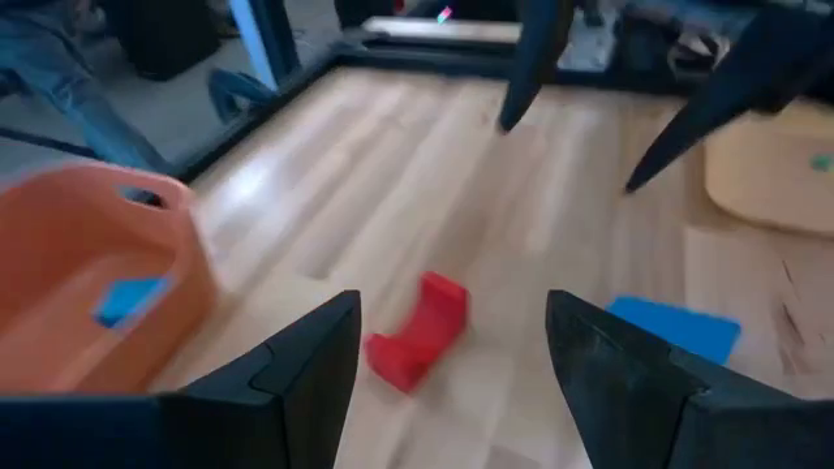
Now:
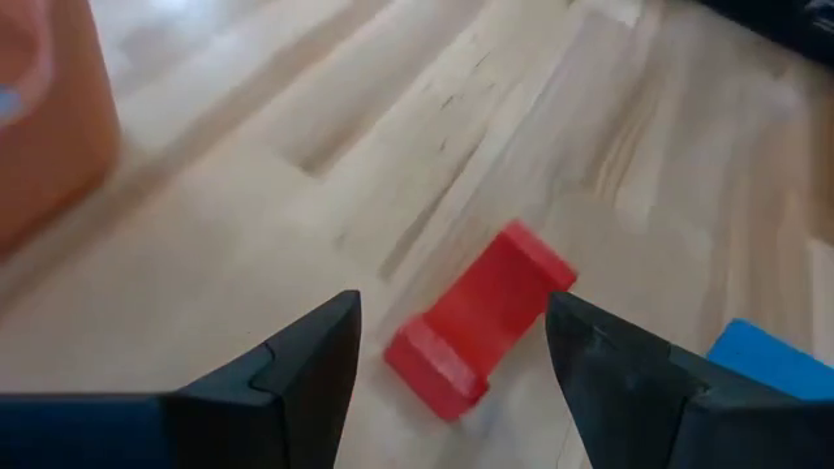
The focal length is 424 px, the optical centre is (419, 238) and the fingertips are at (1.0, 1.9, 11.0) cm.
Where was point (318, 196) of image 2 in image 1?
[325, 288]
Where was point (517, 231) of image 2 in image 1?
[435, 277]
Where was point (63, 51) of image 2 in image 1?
[195, 249]
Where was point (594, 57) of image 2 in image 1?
[505, 153]
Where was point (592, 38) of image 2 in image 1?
[502, 140]
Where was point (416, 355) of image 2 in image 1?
[387, 360]
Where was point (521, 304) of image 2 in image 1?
[443, 317]
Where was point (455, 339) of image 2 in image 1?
[410, 347]
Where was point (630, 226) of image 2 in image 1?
[534, 254]
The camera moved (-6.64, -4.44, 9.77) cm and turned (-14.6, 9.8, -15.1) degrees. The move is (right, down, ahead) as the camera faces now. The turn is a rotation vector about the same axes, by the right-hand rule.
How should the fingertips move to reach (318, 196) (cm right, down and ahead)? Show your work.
Same point in image 1: (325, 288)
Lens distortion: small
Without the rotation = (325, 288) rotated by (14.6, -9.8, 15.1) degrees = (248, 142)
Parallax in x = 248 - 318 = -70 px
Pixels from centre = 248 - 419 = -171 px
Depth = (focal length * move right - pixels from centre * move ahead) / parallax = (424 * (-6.64) - (-171) * 9.77) / (-70) = (-2815.36 - (-1670.67)) / (-70) = -1144.69 / (-70) = 16.4 cm
Right of the camera = (x - centre x) * depth / focal length = (318 - 419) * 16.4 / 424 = -3.9 cm
Down from the camera = (y - centre y) * depth / focal length = (196 - 238) * 16.4 / 424 = -1.6 cm
From the fingertips = (right, down, depth) - fingertips = (-3.9, -1.6, 16.4) - (1.0, 1.9, 11.0) = (-4.9, -3.5, 5.4) cm
If I closed now, would that point be between the fingertips? no
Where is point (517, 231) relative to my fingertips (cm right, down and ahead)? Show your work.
Same point in image 1: (435, 277)
Lens distortion: small
Without the rotation = (435, 277) rotated by (14.6, -9.8, 15.1) degrees = (366, 162)
Parallax in x = 366 - 517 = -151 px
Pixels from centre = 366 - 419 = -53 px
Depth = (focal length * move right - pixels from centre * move ahead) / parallax = (424 * (-6.64) - (-53) * 9.77) / (-151) = (-2815.36 - (-517.81)) / (-151) = -2297.55 / (-151) = 15.2 cm
Right of the camera = (x - centre x) * depth / focal length = (517 - 419) * 15.2 / 424 = 3.5 cm
Down from the camera = (y - centre y) * depth / focal length = (231 - 238) * 15.2 / 424 = -0.3 cm
From the fingertips = (right, down, depth) - fingertips = (3.5, -0.3, 15.2) - (1.0, 1.9, 11.0) = (2.5, -2.2, 4.2) cm
If I closed now, would that point be between the fingertips? no
